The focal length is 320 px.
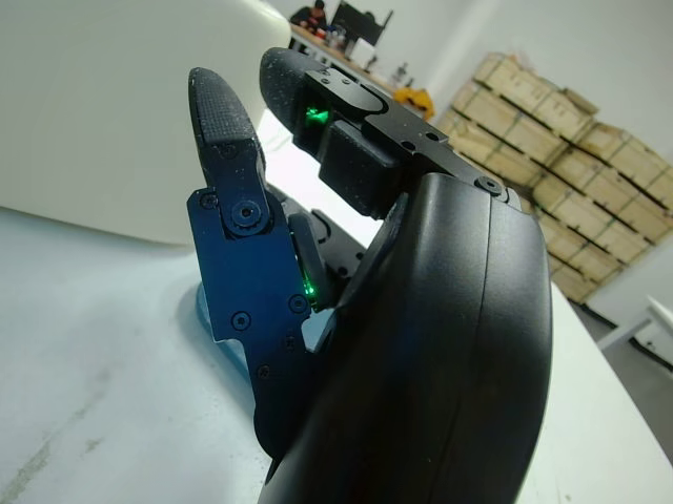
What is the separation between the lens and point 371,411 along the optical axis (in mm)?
51

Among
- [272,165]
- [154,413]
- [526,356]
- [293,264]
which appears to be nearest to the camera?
[526,356]

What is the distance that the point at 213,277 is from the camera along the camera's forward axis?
74 mm

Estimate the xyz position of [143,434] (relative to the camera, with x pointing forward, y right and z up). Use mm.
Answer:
(137, -79, -82)

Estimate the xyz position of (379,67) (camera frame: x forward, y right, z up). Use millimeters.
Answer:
(3573, 610, 2031)

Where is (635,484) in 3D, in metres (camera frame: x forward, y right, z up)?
(0.288, 0.302, -0.232)

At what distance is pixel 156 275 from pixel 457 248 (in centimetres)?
19.2

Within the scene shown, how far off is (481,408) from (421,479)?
0.014 meters

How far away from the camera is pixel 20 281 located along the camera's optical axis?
156 mm

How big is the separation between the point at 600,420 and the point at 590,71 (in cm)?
356.2

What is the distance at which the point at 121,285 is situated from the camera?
18.3 centimetres

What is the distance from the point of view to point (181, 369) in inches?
6.50

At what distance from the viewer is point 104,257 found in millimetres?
191

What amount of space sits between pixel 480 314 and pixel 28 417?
0.169 metres

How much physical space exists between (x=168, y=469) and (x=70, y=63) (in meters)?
0.186

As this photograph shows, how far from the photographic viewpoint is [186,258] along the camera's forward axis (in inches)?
8.74

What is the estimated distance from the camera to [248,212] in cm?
7.6

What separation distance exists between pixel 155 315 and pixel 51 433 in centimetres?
6.9

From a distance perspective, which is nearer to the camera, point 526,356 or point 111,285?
point 526,356

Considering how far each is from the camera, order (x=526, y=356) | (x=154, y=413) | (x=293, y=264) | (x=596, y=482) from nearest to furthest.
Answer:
(x=526, y=356), (x=293, y=264), (x=154, y=413), (x=596, y=482)

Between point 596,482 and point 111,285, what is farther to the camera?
point 596,482

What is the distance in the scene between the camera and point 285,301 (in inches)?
2.95
